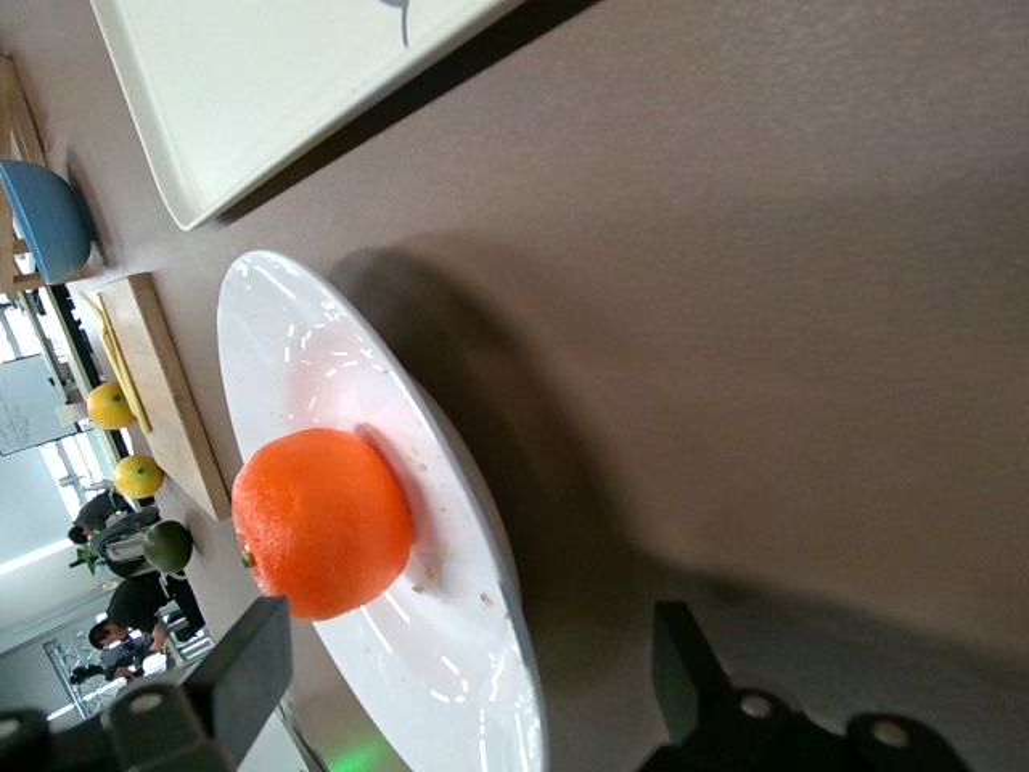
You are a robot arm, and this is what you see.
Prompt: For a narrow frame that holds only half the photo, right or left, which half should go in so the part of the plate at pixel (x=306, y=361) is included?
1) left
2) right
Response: 1)

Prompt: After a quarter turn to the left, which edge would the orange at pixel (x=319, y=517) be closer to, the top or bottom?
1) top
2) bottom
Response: 2)

